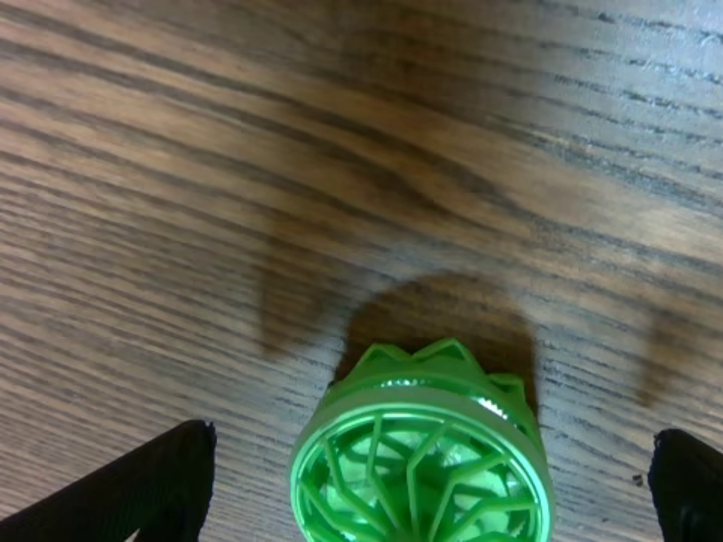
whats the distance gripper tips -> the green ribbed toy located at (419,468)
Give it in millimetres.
9 mm
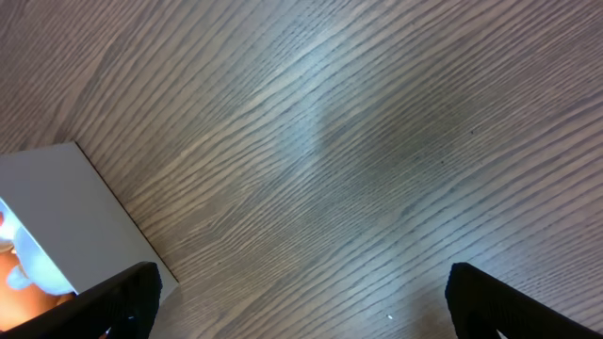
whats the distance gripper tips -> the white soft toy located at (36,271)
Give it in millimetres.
320 mm
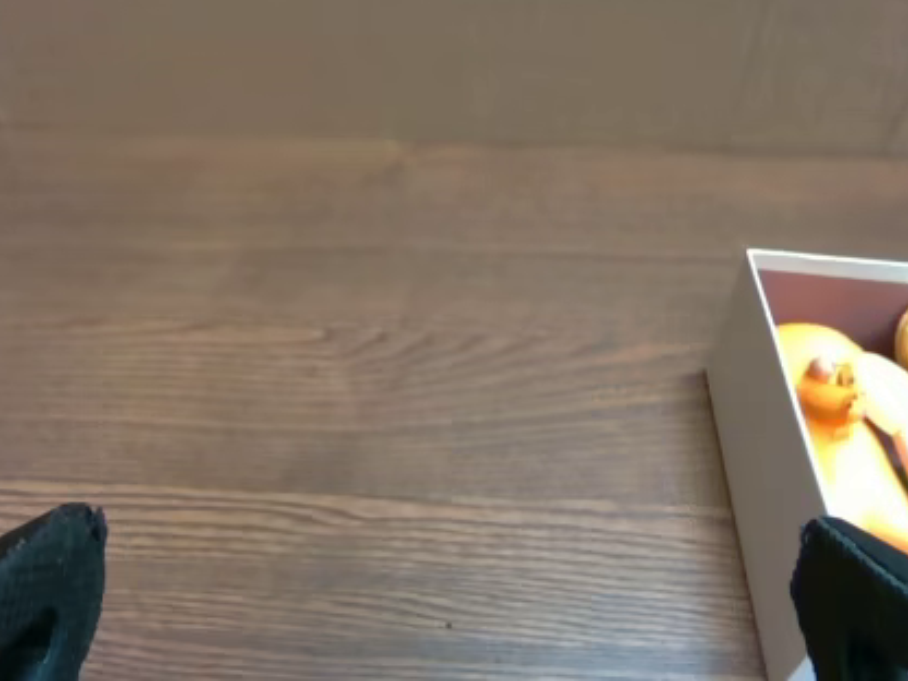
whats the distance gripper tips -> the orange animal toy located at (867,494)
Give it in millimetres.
275 mm
